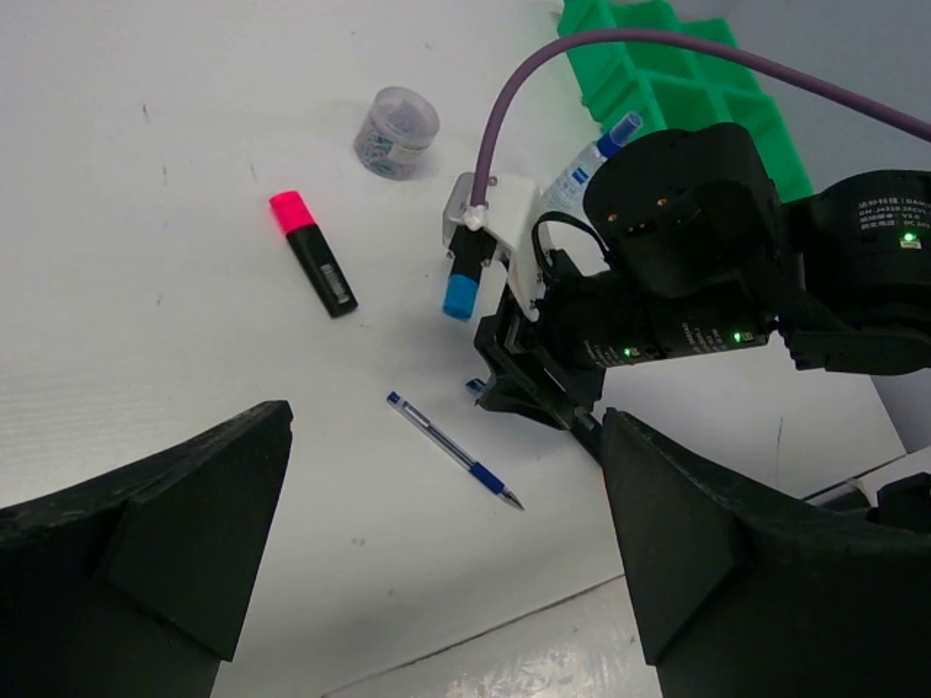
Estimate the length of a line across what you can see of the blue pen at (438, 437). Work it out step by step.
Actual span ≈ 13.8 cm
Endpoints: (389, 394), (523, 510)
Apparent span = √((523 - 389)² + (510 - 394)²) = 177 px
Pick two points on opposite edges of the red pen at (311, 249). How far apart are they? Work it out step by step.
Actual span ≈ 10.6 cm
Endpoints: (282, 193), (345, 313)
Apparent span = √((345 - 282)² + (313 - 193)²) = 136 px
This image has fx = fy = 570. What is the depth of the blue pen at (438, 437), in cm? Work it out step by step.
Depth = focal length · actual span / apparent span = 570 · 13.8 / 177 = 44.4 cm
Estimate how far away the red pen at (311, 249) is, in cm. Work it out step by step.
Depth = focal length · actual span / apparent span = 570 · 10.6 / 136 = 44.4 cm
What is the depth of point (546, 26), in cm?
70.7
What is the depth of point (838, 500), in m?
0.611
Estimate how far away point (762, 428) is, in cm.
60.9
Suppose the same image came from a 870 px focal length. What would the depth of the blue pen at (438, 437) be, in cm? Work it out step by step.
Depth = focal length · actual span / apparent span = 870 · 13.8 / 177 = 67.8 cm
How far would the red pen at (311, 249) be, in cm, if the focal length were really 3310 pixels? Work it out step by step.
Depth = focal length · actual span / apparent span = 3310 · 10.6 / 136 = 258.0 cm
